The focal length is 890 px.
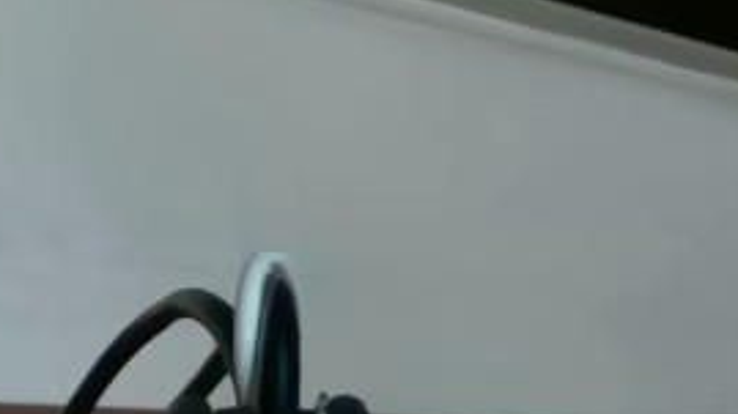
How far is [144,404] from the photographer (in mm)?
685

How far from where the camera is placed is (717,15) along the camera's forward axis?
777mm

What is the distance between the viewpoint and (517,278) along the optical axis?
0.755 m

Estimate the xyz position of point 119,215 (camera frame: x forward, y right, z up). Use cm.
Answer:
(57.5, -16.5, -0.5)

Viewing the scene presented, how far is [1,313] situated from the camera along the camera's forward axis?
1.927ft

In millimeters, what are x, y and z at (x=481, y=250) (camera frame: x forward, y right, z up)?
(722, 86, -33)

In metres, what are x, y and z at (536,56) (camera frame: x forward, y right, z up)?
(0.629, 0.114, 0.106)

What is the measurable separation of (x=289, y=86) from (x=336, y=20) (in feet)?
0.170

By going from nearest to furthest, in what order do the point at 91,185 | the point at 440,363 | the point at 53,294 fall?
the point at 91,185, the point at 53,294, the point at 440,363

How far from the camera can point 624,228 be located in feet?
2.521

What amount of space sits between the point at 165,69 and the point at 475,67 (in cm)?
21.4

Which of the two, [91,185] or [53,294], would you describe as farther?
[53,294]

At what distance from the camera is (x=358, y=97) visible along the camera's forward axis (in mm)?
591

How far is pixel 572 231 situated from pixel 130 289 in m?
0.357

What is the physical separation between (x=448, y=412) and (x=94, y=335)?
0.346 metres

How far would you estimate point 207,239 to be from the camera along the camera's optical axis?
24.18 inches

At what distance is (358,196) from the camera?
2.103 feet

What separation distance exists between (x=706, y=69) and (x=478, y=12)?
21.8 centimetres

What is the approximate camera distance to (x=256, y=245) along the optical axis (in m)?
0.634

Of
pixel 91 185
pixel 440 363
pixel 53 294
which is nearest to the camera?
pixel 91 185

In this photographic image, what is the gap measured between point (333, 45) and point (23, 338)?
29.5cm

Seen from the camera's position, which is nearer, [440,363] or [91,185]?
[91,185]
